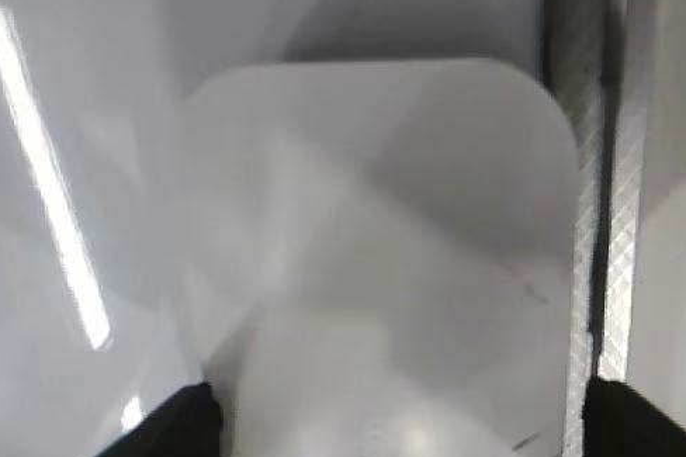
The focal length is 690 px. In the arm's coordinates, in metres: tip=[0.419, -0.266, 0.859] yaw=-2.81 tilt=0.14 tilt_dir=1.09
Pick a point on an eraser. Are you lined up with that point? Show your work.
Eraser: pixel (384, 349)
Where the gripper would land: (395, 427)
Offset right in the image ≈ -0.001 m
Offset up in the image ≈ 0.018 m
Image right, in the arm's axes = (cos(yaw), sin(yaw)) = (cos(-2.81), sin(-2.81)) = (-0.946, -0.326)
Image up, in the arm's axes = (-sin(yaw), cos(yaw)) = (0.326, -0.946)
Move = offset right × image right + offset up × image up = -0.001 × (-0.946, -0.326) + 0.018 × (0.326, -0.946) = (0.007, -0.017) m
New position = tip + move = (0.419, -0.266) + (0.007, -0.017) = (0.426, -0.283) m
Length of the move = √(0.007² + (-0.017)²) = 0.018 m
Lined up (within 0.02 m)? 0.018 < 0.02, so yes
